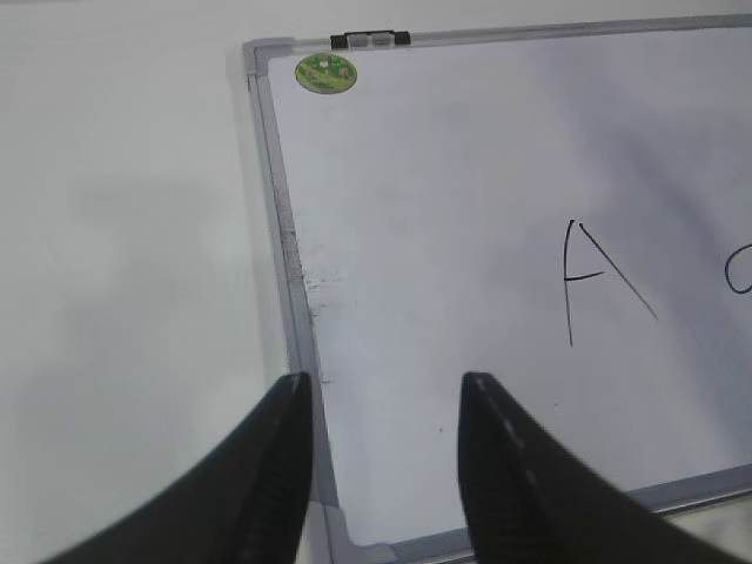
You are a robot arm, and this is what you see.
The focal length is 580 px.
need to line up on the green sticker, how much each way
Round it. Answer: Left: 5 cm, up: 5 cm.
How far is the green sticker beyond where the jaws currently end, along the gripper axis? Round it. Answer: 44 cm.
